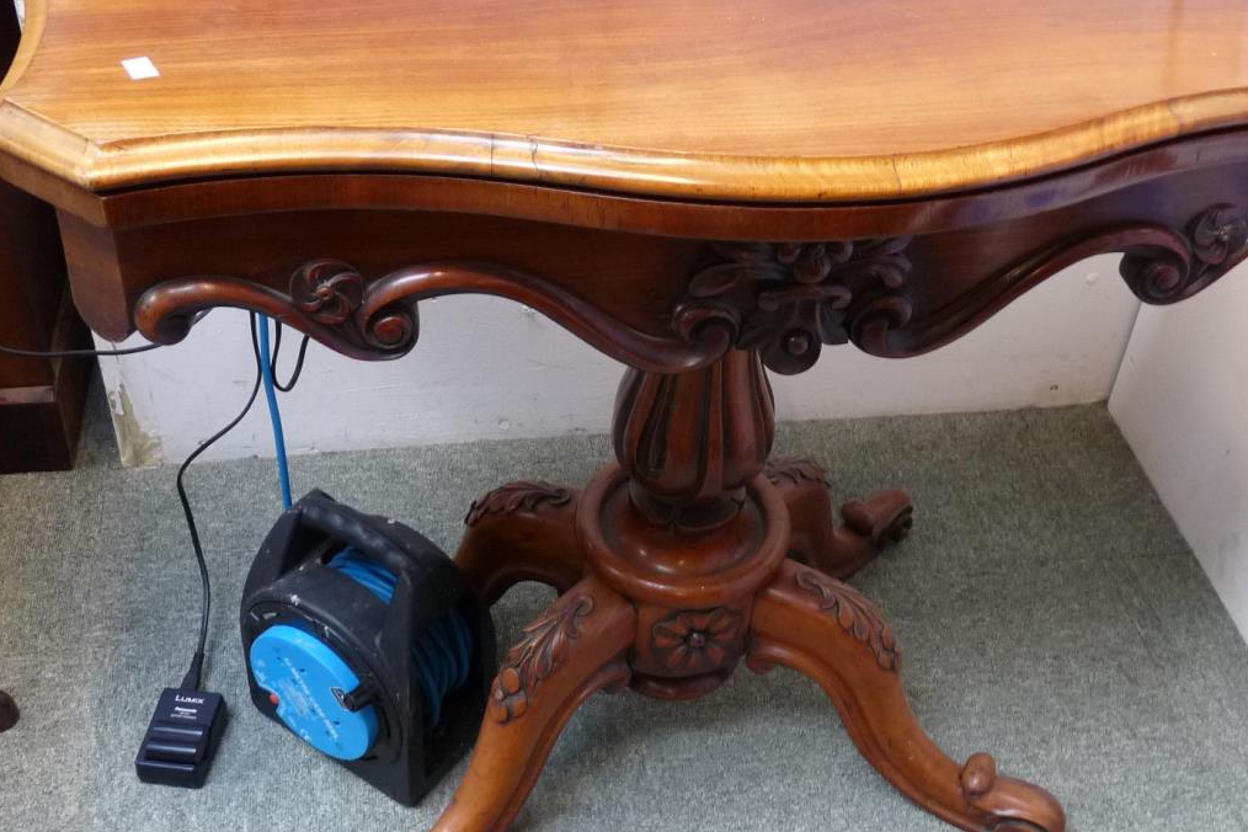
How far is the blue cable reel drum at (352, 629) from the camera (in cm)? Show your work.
Opposite edges: (250, 567), (482, 715)
Real span ~ 21.2 cm
Apparent span = sqrt((482 - 250)**2 + (715 - 567)**2) = 275 px
Focal length ~ 1370 px
Depth = focal length * real span / apparent span = 1370 * 21.2 / 275 = 105.6 cm
